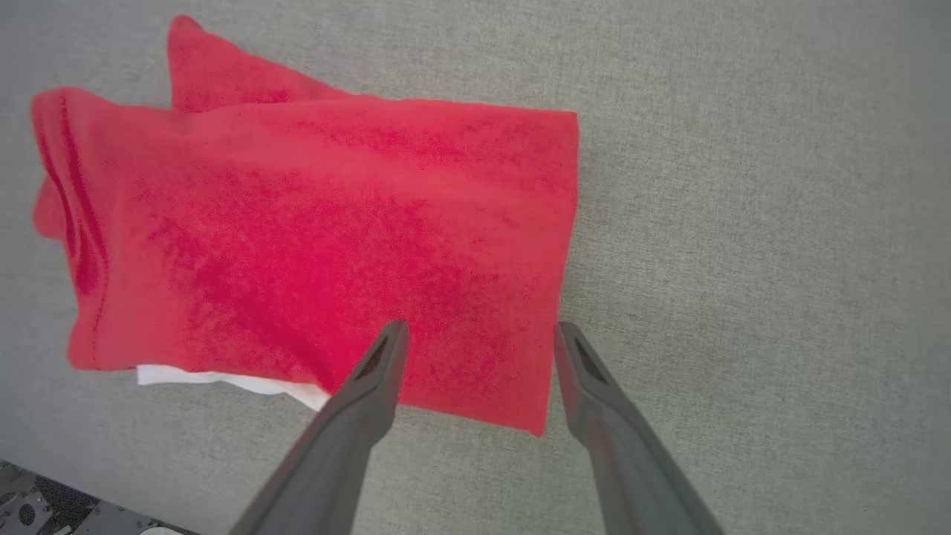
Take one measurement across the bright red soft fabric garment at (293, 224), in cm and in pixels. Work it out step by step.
Physical size ~ 13.2 cm
Opposite edges: (271, 377), (315, 80)
Apparent size = sqrt((315 - 271)**2 + (377 - 80)**2) = 300 px
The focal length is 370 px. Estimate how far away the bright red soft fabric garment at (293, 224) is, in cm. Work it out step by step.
Depth = focal length * physical size / apparent size = 370 * 13.2 / 300 = 16.3 cm
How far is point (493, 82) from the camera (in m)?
0.18
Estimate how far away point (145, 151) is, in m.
0.14
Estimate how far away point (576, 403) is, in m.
0.09
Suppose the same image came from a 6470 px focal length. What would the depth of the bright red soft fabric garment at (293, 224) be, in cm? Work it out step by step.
Depth = focal length * physical size / apparent size = 6470 * 13.2 / 300 = 284.7 cm
